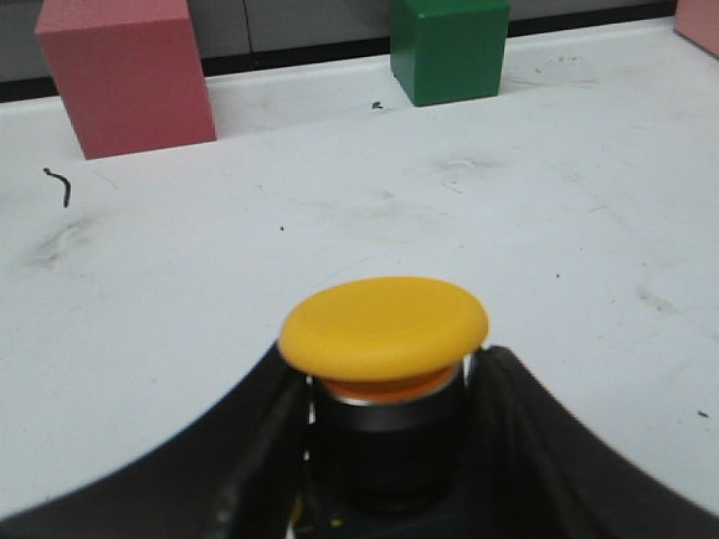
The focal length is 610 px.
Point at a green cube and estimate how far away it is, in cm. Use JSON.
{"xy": [448, 19], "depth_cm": 29.5}
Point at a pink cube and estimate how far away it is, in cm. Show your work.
Position in the image: (117, 39)
Opposite edges: (54, 76), (197, 48)
Size in the image = √((197 - 54)² + (76 - 48)²) = 146 px
True size ≈ 5.8 cm
Distance = focal length · true size / size in the image = 610 · 5.8 / 146 = 24.2 cm
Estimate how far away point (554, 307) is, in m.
0.21
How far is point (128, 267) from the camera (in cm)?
22.9
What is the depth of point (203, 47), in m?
0.34
